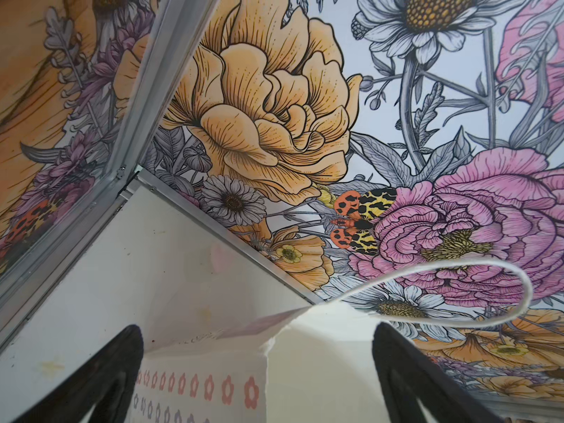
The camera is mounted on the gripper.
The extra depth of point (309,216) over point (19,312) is 18cm.
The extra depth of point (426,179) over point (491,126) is 6cm.
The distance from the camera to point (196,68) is 28cm.
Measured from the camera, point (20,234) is 25cm away.
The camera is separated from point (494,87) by 25cm.
